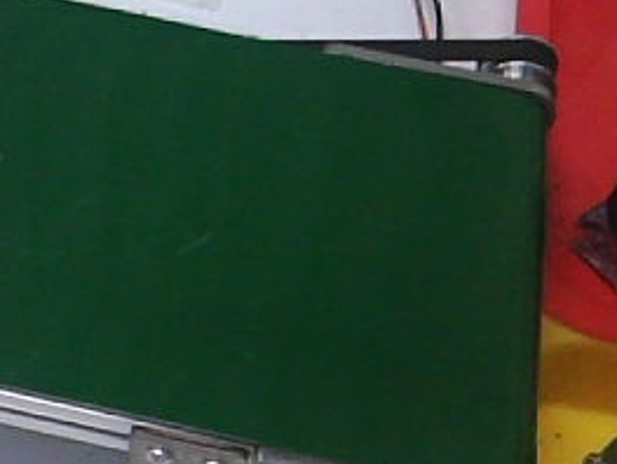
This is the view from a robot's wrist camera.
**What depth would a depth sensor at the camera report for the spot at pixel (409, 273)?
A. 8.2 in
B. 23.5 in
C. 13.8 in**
C

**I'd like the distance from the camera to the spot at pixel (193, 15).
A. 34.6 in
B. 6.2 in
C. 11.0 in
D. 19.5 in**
D

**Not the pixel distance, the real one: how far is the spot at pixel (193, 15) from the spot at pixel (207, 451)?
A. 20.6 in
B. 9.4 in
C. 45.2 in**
B

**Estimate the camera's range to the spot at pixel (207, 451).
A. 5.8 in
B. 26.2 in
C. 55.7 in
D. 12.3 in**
D

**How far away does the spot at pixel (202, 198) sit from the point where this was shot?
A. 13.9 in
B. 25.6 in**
A

